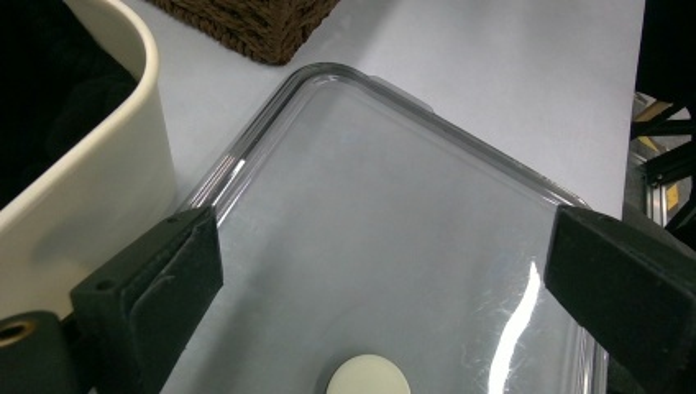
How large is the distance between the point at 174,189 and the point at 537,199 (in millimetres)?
193

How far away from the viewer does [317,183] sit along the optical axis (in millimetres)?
173

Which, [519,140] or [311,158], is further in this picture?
[519,140]

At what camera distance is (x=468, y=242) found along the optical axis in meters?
0.183

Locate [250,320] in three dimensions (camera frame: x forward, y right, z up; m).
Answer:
(0.140, -0.039, -0.049)

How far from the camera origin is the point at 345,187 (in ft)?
0.577

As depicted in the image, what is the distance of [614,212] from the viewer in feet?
0.722

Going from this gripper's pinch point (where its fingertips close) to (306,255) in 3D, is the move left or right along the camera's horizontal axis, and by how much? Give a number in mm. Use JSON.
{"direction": "left", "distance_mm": 28}

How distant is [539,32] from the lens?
278mm

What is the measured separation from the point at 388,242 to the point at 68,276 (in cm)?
12.1

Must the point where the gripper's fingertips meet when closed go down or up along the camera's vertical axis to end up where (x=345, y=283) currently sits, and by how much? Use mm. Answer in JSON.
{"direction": "down", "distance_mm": 30}

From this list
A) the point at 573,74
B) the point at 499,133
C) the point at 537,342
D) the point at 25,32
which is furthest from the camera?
the point at 573,74

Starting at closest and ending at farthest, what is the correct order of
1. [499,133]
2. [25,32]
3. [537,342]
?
1. [25,32]
2. [537,342]
3. [499,133]

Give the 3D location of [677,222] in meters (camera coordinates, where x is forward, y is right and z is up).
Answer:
(0.986, 0.918, -0.071)

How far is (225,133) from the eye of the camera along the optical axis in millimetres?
172

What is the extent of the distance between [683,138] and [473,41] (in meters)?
1.242

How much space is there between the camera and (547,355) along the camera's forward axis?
0.169 metres

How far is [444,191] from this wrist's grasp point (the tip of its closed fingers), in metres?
0.089

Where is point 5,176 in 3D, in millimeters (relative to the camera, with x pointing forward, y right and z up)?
(86, -83, 5)

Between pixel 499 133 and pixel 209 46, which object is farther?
pixel 499 133

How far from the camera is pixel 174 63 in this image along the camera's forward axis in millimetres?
181

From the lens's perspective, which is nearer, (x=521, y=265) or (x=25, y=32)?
(x=25, y=32)

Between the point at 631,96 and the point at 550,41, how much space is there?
2.98 inches

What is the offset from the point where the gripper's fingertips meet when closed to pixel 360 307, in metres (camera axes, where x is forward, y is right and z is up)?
(0.041, -0.004, -0.041)

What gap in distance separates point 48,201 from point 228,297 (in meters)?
0.079

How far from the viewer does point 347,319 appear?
0.151 metres
